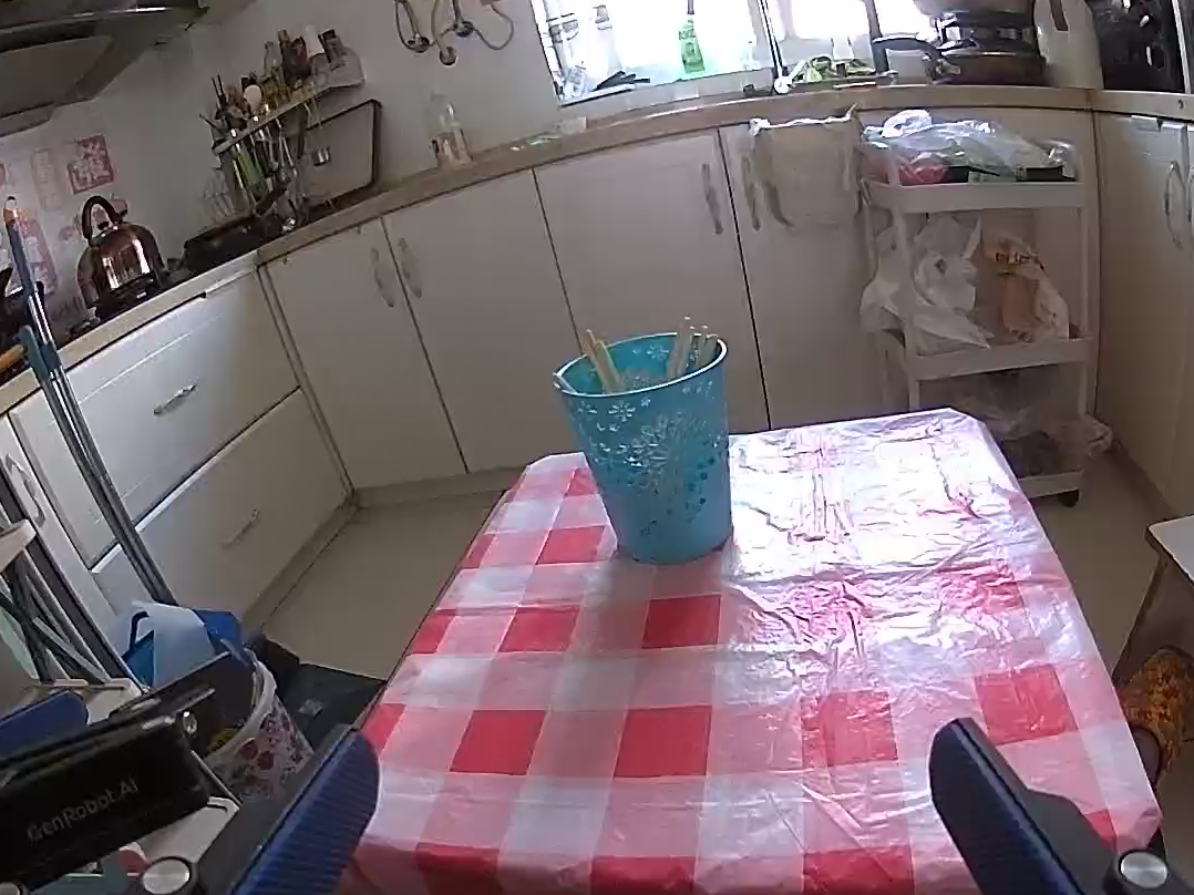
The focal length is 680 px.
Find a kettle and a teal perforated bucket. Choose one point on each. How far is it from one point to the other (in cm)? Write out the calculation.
Kettle: at (117, 268), depth ≈ 116.4 cm
Teal perforated bucket: at (652, 443), depth ≈ 49.5 cm
Gap in the image plane ≈ 142.9 cm
Depth gap = 116.4 − 49.5 = 66.9 cm
Total distance = √(gap in the image plane² + depth gap²) = √(142.9² + 66.9²) = 157.8 cm
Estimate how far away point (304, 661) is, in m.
1.279
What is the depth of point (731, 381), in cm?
141.4
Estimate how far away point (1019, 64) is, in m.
0.924
